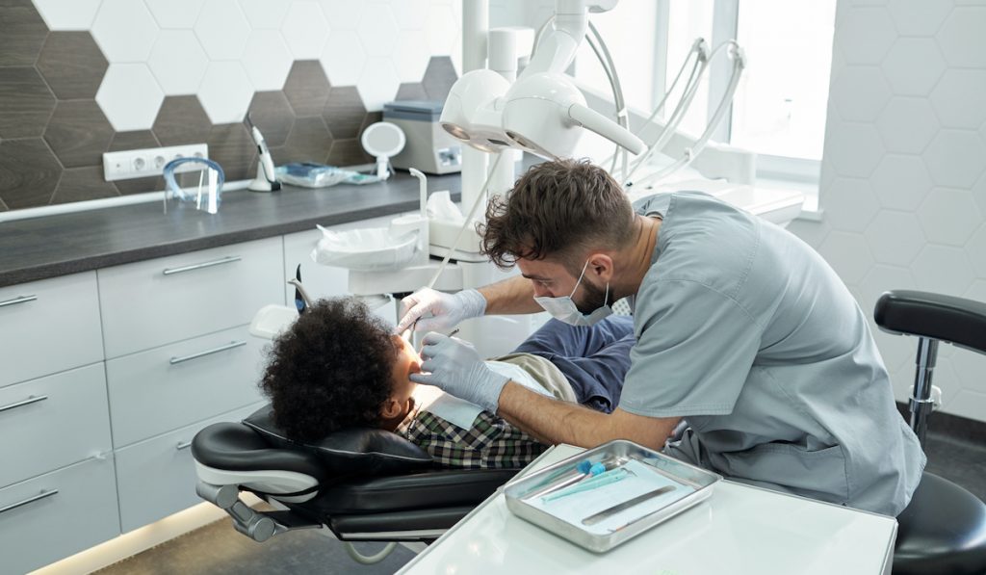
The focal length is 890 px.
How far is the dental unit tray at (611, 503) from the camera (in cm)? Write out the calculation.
Opposite edges: (503, 493), (719, 477)
Real span ≈ 28.0 cm
Apparent span = √((719 − 503)² + (493 − 477)²) = 217 px
Depth = focal length × real span / apparent span = 890 × 28.0 / 217 = 114.8 cm
